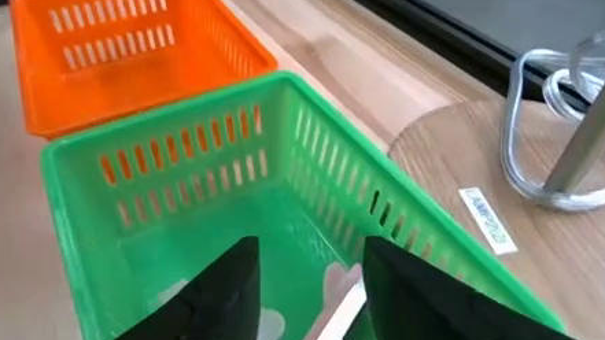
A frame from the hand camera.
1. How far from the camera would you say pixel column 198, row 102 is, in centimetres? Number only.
19.0
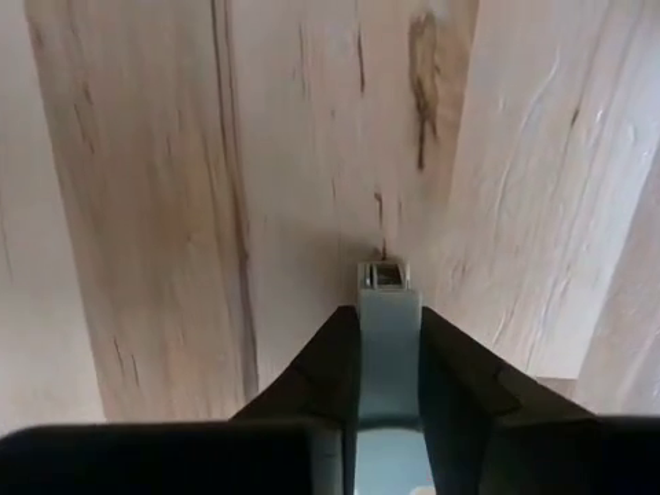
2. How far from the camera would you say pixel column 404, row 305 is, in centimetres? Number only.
9.0
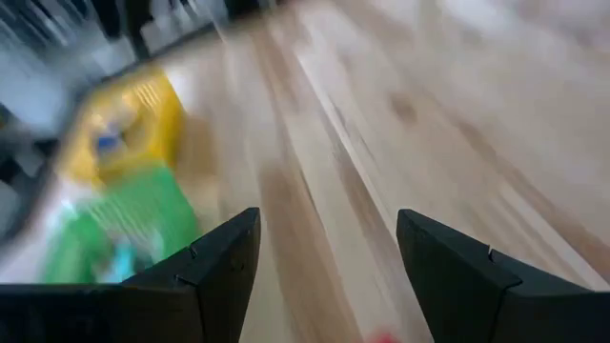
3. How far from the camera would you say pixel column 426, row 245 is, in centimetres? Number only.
8.6
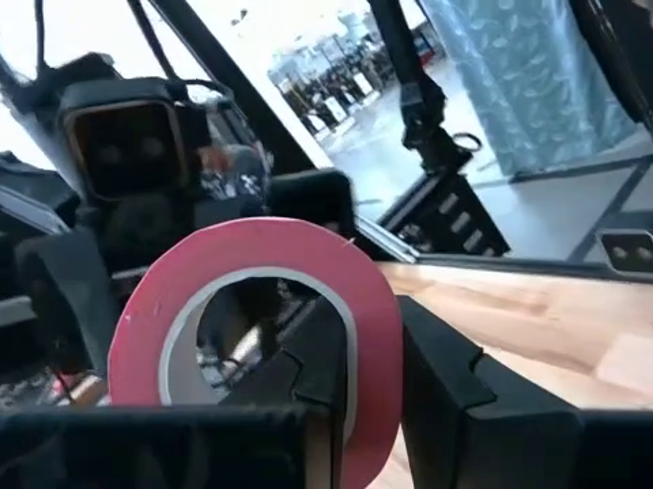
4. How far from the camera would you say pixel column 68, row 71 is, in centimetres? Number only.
24.0
